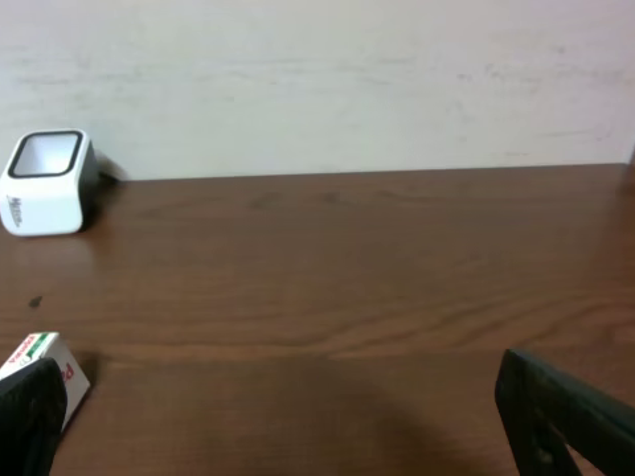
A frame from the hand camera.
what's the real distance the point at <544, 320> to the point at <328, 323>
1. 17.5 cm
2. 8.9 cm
1
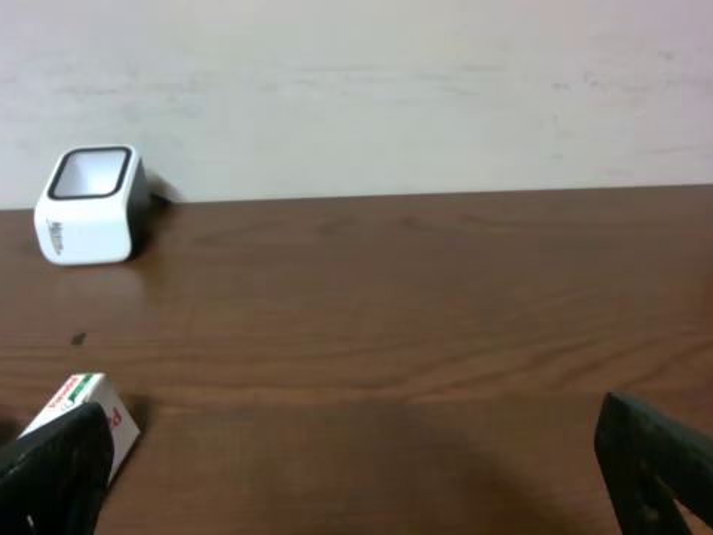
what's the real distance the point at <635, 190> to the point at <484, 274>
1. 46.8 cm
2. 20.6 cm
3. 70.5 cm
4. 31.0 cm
4
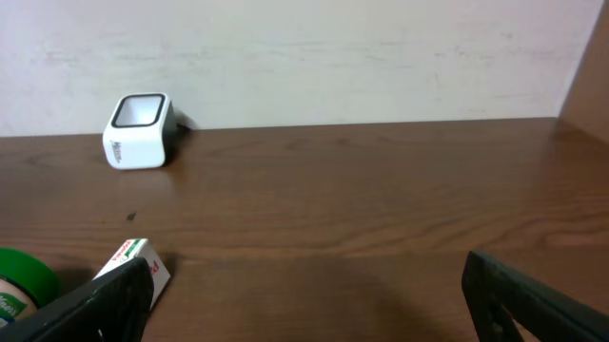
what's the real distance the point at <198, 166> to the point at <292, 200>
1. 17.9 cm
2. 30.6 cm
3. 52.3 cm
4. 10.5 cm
1
